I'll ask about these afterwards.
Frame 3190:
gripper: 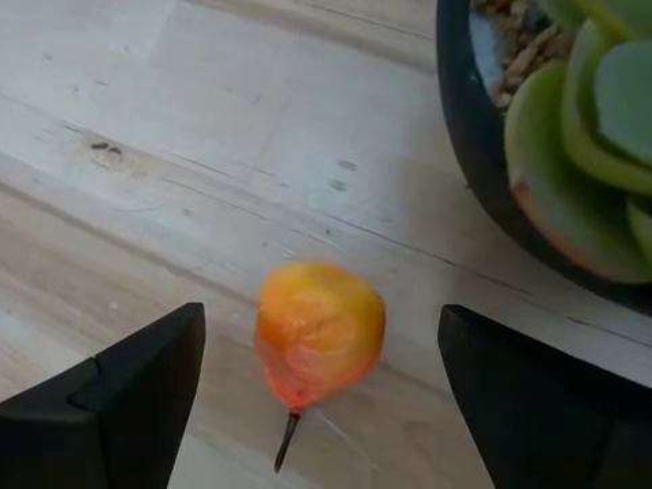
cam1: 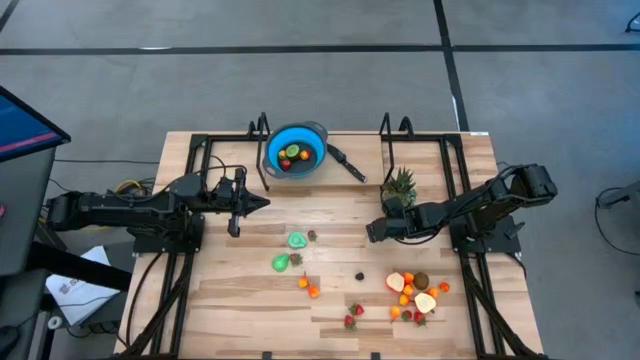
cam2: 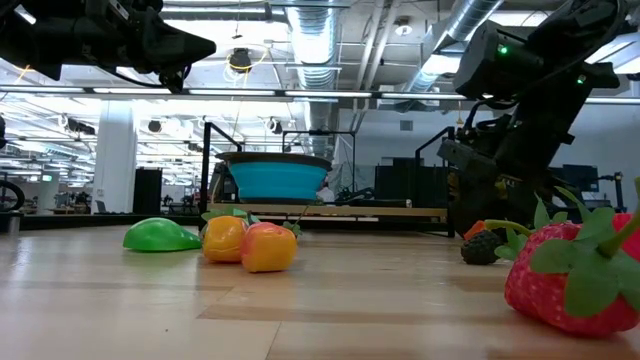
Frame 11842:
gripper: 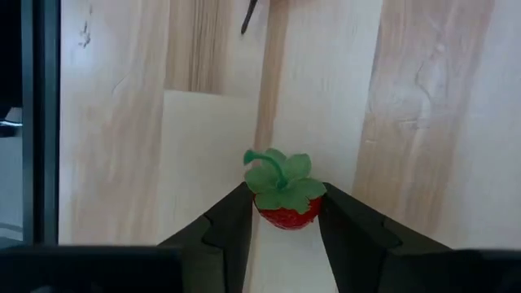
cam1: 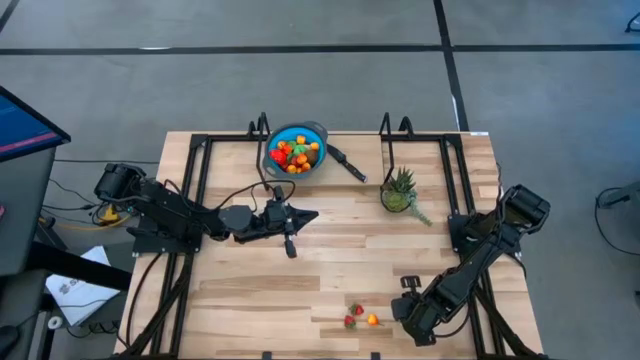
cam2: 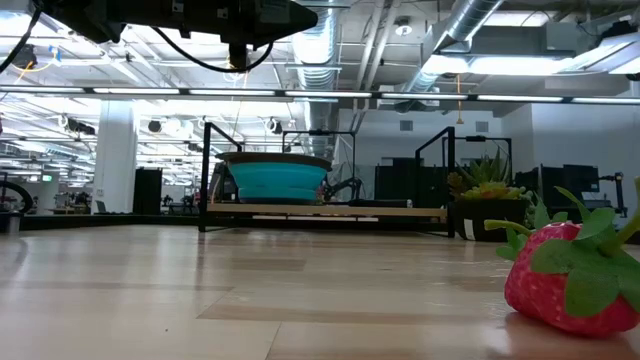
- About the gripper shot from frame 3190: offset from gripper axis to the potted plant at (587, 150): 2.5 centimetres to the right; 4.8 centimetres up
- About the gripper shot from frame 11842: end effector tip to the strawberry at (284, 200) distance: 1.2 centimetres
